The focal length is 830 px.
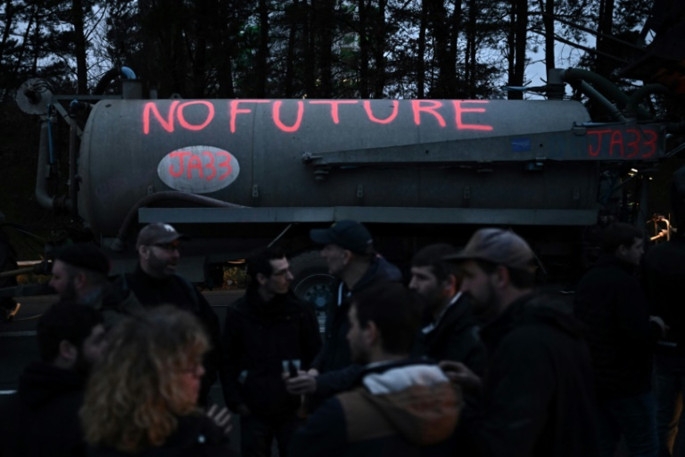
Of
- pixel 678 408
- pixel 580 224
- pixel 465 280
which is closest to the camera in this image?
pixel 465 280

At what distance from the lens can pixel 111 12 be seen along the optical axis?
25.7m

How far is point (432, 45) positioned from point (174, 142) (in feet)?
41.0

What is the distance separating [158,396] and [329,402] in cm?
51

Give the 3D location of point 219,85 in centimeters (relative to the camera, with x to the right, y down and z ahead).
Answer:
(-317, -369, 2148)

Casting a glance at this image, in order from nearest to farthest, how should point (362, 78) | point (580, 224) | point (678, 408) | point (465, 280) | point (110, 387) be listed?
point (110, 387)
point (465, 280)
point (678, 408)
point (580, 224)
point (362, 78)

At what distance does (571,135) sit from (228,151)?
13.1ft

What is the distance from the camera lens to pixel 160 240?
4.80 metres

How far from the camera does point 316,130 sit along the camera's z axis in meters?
9.82

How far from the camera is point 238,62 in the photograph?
71.0ft

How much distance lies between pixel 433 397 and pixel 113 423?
936 mm

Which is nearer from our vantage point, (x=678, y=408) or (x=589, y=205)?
(x=678, y=408)

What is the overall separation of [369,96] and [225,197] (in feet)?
39.1

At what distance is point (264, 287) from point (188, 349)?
7.43ft

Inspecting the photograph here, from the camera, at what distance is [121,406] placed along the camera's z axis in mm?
2361

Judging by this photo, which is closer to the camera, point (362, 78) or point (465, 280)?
point (465, 280)

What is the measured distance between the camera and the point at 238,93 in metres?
24.3

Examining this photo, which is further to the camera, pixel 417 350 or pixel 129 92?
pixel 129 92

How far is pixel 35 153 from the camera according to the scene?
28.4 metres

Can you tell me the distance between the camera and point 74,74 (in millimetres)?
28109

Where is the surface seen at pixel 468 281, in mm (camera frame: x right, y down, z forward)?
(478, 202, 3148)

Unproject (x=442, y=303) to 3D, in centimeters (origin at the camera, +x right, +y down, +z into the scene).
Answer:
(47, 35, 389)

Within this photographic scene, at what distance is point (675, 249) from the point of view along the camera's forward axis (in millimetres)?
5176
